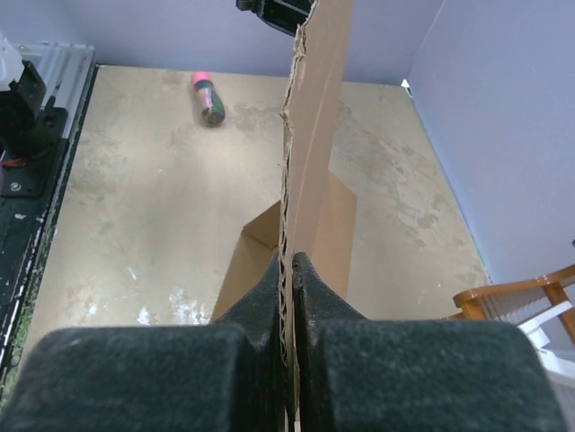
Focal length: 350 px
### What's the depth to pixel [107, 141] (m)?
Approximately 0.632 m

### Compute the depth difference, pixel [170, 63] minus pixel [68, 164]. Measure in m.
Approximately 0.196 m

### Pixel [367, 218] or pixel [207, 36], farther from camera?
Pixel [207, 36]

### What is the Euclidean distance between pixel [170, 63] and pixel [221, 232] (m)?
Approximately 0.460 m

